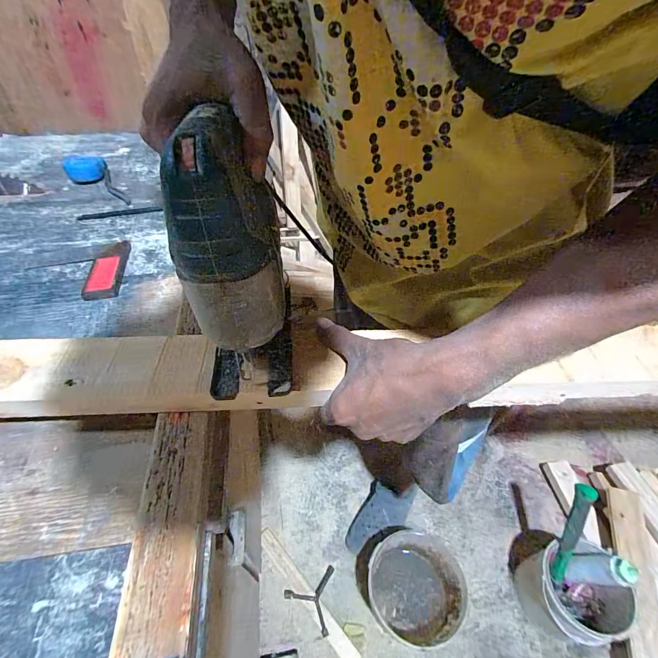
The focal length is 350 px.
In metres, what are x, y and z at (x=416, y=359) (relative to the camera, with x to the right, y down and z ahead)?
(0.064, 0.022, 0.257)

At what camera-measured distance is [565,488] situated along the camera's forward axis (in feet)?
3.286

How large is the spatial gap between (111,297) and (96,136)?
61.8 centimetres

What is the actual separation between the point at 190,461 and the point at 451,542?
0.922 metres

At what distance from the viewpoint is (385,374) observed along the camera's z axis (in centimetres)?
26.9

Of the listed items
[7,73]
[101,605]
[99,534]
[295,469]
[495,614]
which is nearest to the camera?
[101,605]

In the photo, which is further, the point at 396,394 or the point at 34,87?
the point at 34,87

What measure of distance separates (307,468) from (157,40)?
154.3 centimetres

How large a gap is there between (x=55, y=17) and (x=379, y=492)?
6.128ft

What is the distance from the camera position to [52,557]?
27.2cm

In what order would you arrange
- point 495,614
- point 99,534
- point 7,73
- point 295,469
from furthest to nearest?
point 7,73, point 295,469, point 495,614, point 99,534

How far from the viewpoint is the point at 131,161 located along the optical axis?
758mm

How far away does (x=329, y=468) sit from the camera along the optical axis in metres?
1.085

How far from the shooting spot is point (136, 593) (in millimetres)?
233

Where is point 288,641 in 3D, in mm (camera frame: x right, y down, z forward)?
(-92, 702, 789)

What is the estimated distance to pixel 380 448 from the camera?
99.0cm

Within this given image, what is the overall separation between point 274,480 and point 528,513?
2.420ft

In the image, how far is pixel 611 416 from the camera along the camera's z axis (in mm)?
1234

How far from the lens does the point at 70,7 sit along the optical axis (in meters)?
1.187

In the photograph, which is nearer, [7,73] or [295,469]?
[295,469]

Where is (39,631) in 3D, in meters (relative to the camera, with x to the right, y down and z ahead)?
(-0.199, 0.208, 0.243)

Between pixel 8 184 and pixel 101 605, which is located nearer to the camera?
pixel 101 605

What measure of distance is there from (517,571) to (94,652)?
102.1 centimetres
